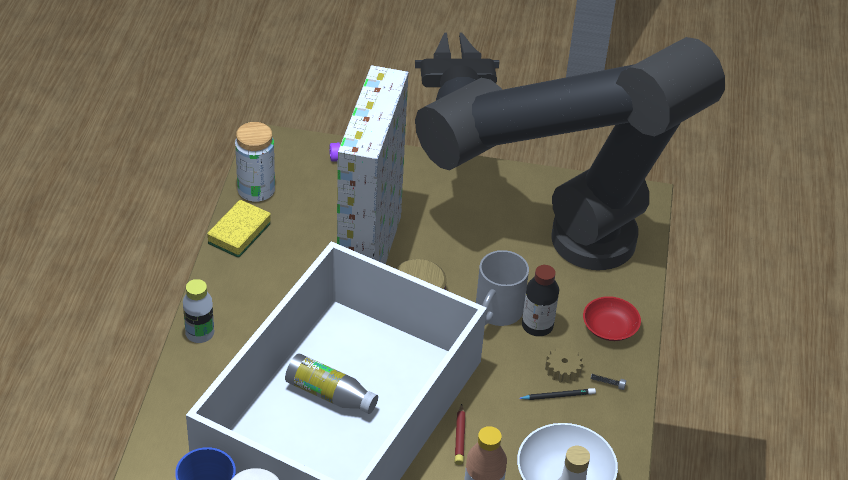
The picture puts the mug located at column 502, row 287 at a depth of 7.8 feet.
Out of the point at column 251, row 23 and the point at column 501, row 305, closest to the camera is the point at column 501, row 305.
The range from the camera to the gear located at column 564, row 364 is 7.7 feet.
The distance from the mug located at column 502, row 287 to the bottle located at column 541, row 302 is 0.2 feet.
